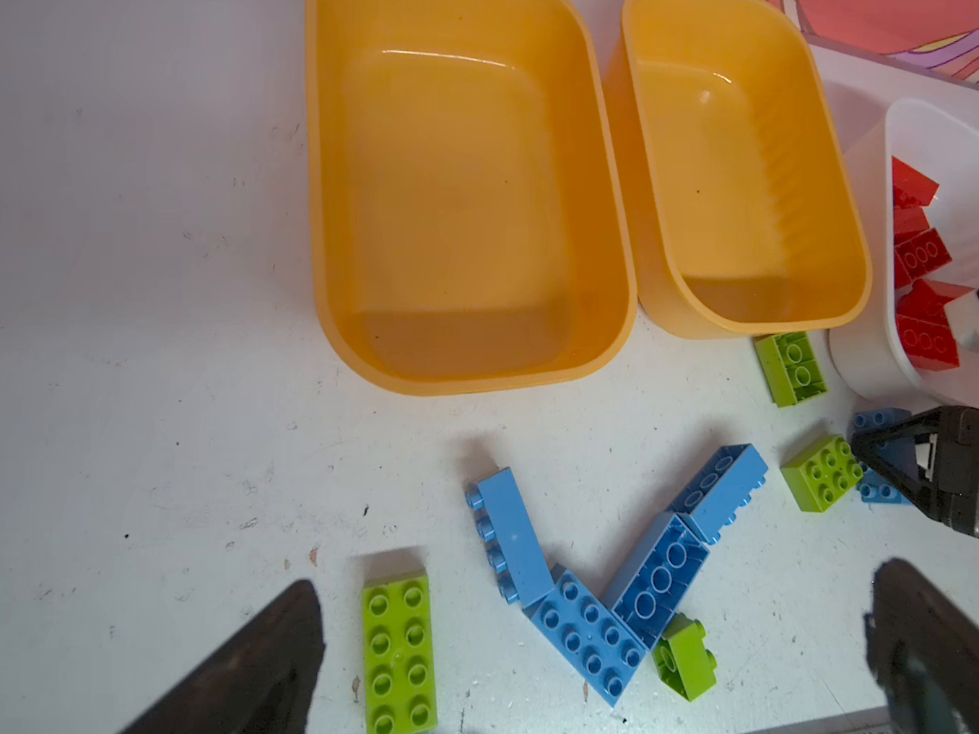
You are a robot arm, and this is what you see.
Drawing a vertical line through the red lego at (935, 346), how many of the studded blue lego at (598, 644) and the red lego at (935, 346) lie strictly to its left in the picture: one or none?
one

If the arm adds an item to the right end of the row formed by the studded blue lego at (598, 644) and the red lego at (935, 346), which one does it go next to, the red lego at (935, 346) or the studded blue lego at (598, 644)?
the red lego

If an editor dragged the two together until they overlapped, respecting occlusion by depth, which of the red lego at (935, 346) or the studded blue lego at (598, 644) would stay fully visible?
the studded blue lego

Towing the red lego at (935, 346) and the studded blue lego at (598, 644) away from the lens together, is the red lego at (935, 346) the trailing one?
no

